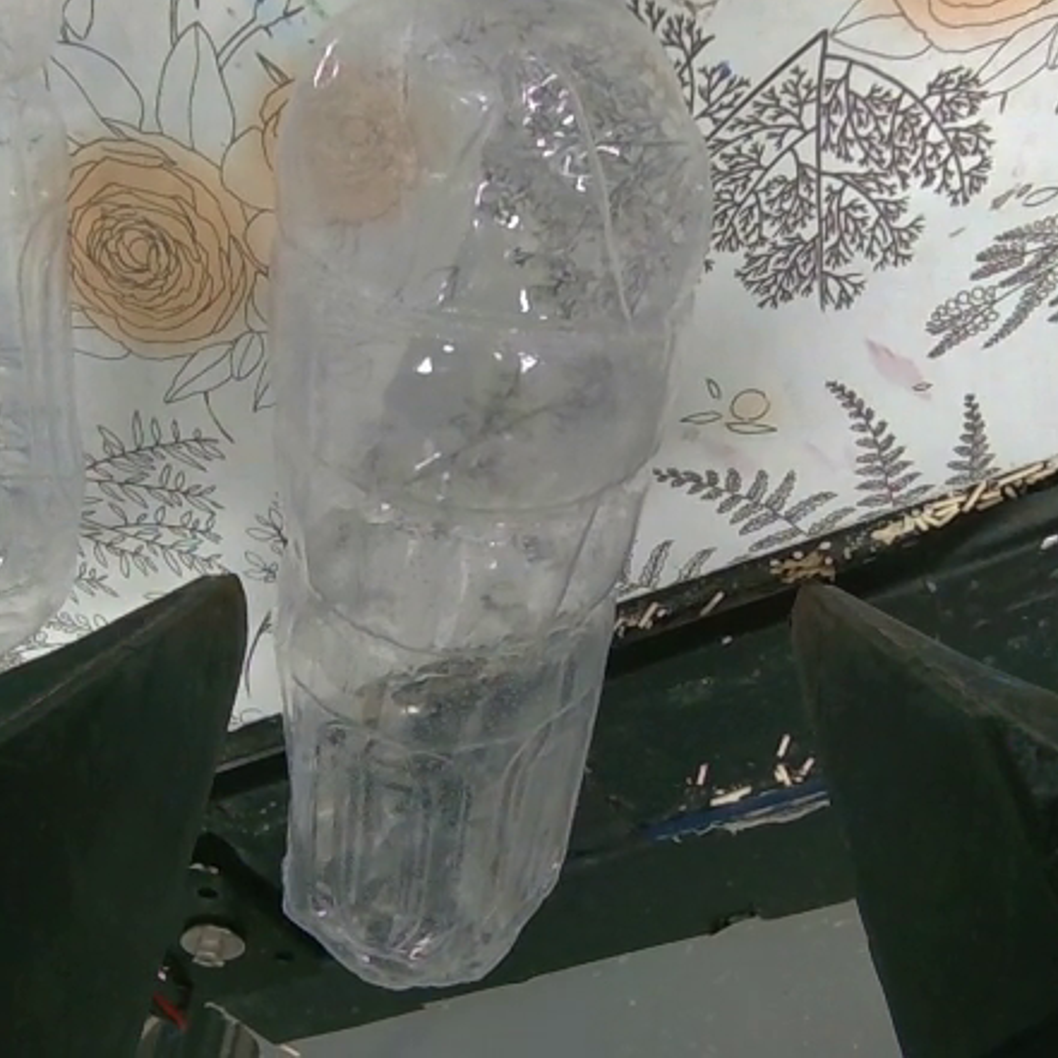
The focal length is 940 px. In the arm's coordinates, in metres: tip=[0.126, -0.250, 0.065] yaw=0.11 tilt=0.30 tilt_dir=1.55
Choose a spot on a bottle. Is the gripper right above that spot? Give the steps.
Bottle: pixel (495, 200)
Going straight down, the gripper lands at: (519, 604)
Gap right in the image ≈ -0.003 m
Gap up in the image ≈ 0.065 m
Image right, in the arm's axes = (cos(yaw), sin(yaw)) = (cos(0.11), sin(0.11)) = (0.994, 0.110)
Image up, in the arm's axes = (-sin(yaw), cos(yaw)) = (-0.110, 0.994)
Move = gap right * image right + gap up * image up = -0.003 * (0.994, 0.110) + 0.065 * (-0.110, 0.994) = (-0.010, 0.064) m
Target = tip + move = (0.126, -0.250) + (-0.010, 0.064) = (0.116, -0.186) m
Length of the move = sqrt((-0.010)^2 + 0.064^2) = 0.065 m
Lined up (within 0.02 m)? 0.065 >= 0.02, so no
